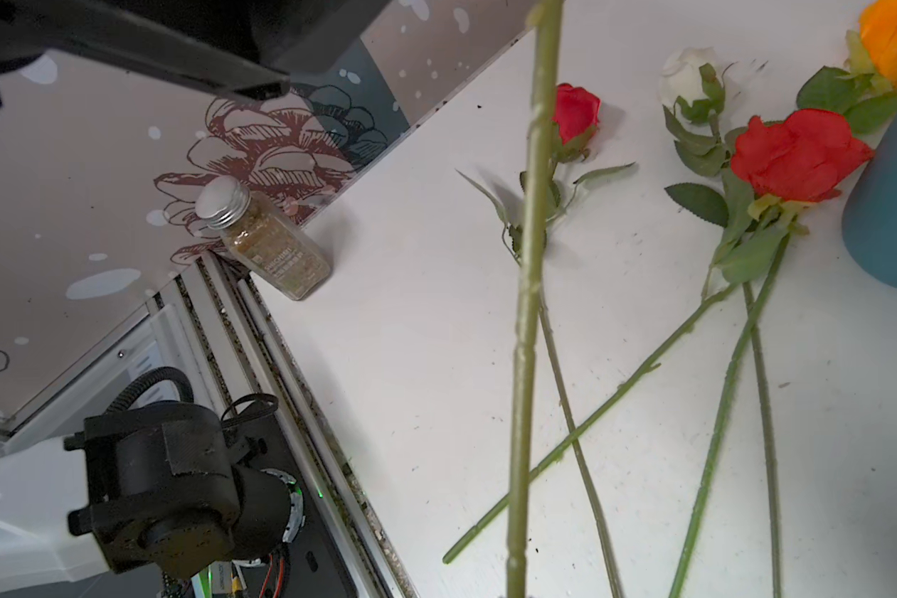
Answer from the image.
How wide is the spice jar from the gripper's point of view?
~5.3 cm
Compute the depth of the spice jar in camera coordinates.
~42.1 cm
